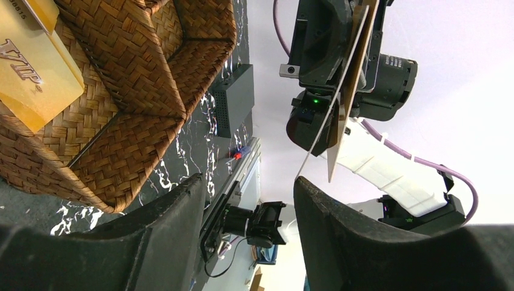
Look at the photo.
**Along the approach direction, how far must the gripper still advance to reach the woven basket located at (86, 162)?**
About 5.0cm

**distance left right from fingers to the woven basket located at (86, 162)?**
13.9cm to the left

